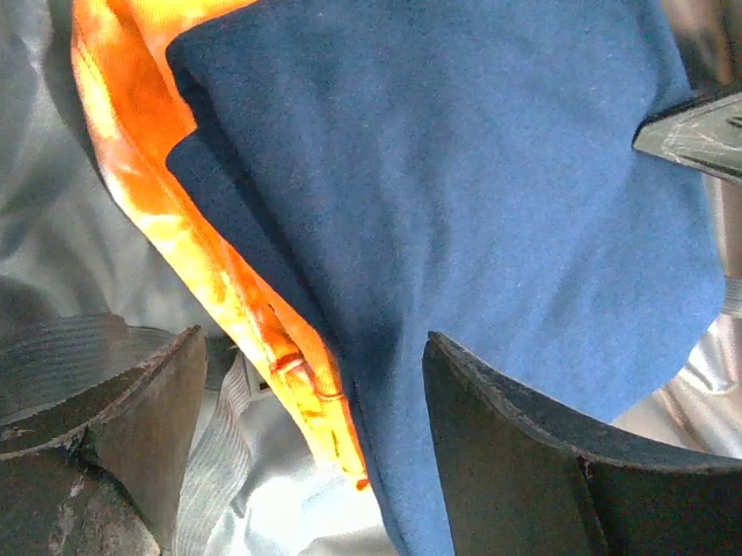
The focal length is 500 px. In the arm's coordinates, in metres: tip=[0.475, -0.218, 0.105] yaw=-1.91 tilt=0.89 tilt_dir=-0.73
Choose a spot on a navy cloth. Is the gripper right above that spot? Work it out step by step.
Navy cloth: pixel (409, 165)
Where the gripper would land: (278, 326)
Gap right in the image: about 0.035 m
Gap up in the image: about 0.055 m
Image right, in the arm's axes = (cos(yaw), sin(yaw)) = (cos(-1.91), sin(-1.91)) = (-0.333, -0.943)
Image up, in the arm's axes = (-sin(yaw), cos(yaw)) = (0.943, -0.333)
Move = gap right * image right + gap up * image up = 0.035 * (-0.333, -0.943) + 0.055 * (0.943, -0.333) = (0.040, -0.051) m
Goal = tip + move = (0.475, -0.218) + (0.040, -0.051) = (0.515, -0.269) m
Length of the move = sqrt(0.040^2 + (-0.051)^2) = 0.065 m
Lined up (within 0.02 m)? 0.065 >= 0.02, so no
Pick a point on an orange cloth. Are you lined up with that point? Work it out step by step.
Orange cloth: pixel (140, 118)
Where the gripper would land: (278, 326)
Gap right in the image: about -0.043 m
Gap up in the image: about 0.070 m
Image right, in the arm's axes = (cos(yaw), sin(yaw)) = (cos(-1.91), sin(-1.91)) = (-0.333, -0.943)
Image up, in the arm's axes = (-sin(yaw), cos(yaw)) = (0.943, -0.333)
Move = gap right * image right + gap up * image up = -0.043 * (-0.333, -0.943) + 0.070 * (0.943, -0.333) = (0.080, 0.017) m
Goal = tip + move = (0.475, -0.218) + (0.080, 0.017) = (0.555, -0.201) m
Length of the move = sqrt(0.080^2 + 0.017^2) = 0.082 m
Lined up (within 0.02 m)? 0.082 >= 0.02, so no
